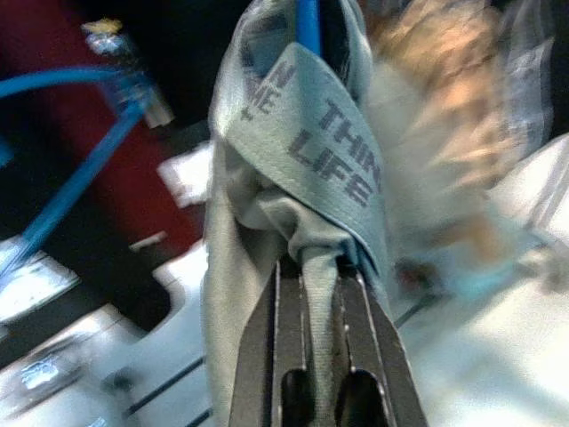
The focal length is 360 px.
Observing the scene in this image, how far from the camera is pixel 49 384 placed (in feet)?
2.800

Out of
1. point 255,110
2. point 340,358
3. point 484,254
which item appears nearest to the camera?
point 340,358

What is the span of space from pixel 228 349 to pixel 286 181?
51 millimetres

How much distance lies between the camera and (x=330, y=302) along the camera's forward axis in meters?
0.080

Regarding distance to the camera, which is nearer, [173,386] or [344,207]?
[344,207]

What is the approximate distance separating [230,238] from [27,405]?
1.026 metres

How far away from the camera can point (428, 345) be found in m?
0.849

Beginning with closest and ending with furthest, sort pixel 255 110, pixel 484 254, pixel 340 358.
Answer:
1. pixel 340 358
2. pixel 255 110
3. pixel 484 254

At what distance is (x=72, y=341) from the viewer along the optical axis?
0.918 m

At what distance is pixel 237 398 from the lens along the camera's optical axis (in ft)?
0.212

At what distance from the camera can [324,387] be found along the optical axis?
0.073 metres

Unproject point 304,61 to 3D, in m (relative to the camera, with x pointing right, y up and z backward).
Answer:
(0.005, 0.039, -0.093)

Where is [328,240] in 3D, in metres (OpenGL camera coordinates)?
(0.010, -0.007, -0.088)

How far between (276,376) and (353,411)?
0.057ft

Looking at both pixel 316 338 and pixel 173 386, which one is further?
pixel 173 386

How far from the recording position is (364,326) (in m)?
0.073

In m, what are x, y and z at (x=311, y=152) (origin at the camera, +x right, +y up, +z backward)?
(0.006, 0.015, -0.091)

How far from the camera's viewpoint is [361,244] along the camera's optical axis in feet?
0.305

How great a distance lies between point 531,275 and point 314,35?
1.077 m

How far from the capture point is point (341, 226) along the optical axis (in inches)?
3.53

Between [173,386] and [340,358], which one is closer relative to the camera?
[340,358]

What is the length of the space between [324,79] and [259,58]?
3.0 cm
